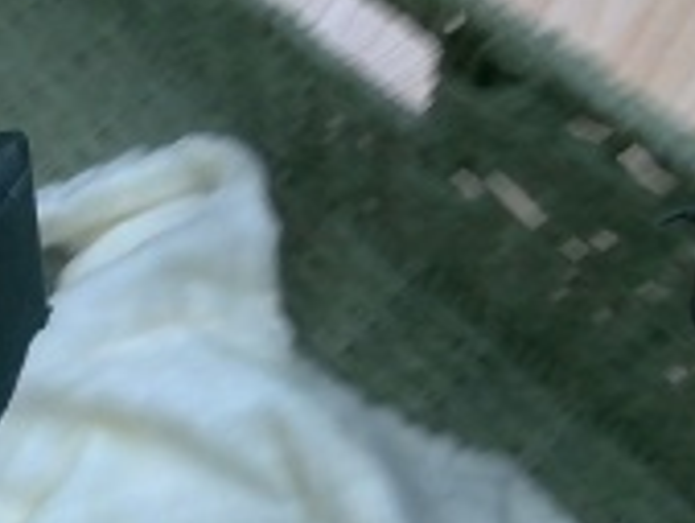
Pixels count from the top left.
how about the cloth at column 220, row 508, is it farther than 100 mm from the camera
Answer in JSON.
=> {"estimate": true}
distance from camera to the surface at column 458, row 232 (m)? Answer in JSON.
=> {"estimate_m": 0.212}
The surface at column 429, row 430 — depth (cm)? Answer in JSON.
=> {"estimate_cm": 23.0}
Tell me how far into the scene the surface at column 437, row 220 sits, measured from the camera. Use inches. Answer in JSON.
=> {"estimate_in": 8.4}
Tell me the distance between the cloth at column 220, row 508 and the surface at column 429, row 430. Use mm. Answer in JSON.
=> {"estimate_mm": 63}
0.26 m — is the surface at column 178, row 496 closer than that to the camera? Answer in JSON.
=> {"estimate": true}
